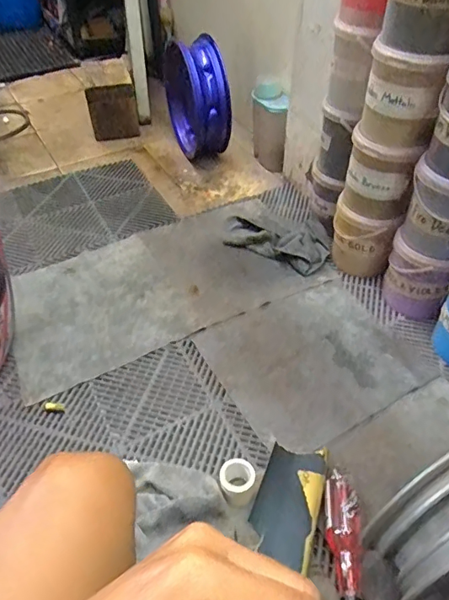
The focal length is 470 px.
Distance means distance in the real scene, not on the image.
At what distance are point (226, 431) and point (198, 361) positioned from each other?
16.9 cm

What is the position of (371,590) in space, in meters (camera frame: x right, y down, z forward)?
(0.209, 0.414, 0.674)

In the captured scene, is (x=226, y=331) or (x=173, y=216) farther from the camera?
(x=173, y=216)

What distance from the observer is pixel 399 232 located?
101.2 cm

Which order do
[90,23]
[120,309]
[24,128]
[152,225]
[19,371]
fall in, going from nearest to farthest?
1. [19,371]
2. [120,309]
3. [152,225]
4. [24,128]
5. [90,23]

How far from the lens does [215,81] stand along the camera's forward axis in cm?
137.3

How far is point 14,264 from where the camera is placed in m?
1.158

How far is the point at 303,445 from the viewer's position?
0.834 m

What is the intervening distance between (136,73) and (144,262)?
85.9 cm

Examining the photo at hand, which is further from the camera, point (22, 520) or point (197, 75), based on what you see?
point (197, 75)

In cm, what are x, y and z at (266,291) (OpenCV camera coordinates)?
(10.0, -2.1, 111.7)

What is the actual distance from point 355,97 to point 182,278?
56.2 cm

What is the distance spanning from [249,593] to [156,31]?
6.777 feet

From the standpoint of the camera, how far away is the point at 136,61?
1.631 m

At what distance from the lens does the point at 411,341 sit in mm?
1020

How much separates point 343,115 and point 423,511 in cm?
84.2

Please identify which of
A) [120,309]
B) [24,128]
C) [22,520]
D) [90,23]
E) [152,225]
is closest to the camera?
[22,520]

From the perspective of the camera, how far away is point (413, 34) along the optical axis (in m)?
0.803

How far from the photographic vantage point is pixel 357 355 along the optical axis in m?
0.995

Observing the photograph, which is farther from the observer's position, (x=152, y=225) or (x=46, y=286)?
(x=152, y=225)

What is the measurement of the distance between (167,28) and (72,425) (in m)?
1.666

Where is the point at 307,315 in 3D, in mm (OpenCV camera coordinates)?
(189, 35, 1070)

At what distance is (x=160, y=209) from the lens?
1.334 m
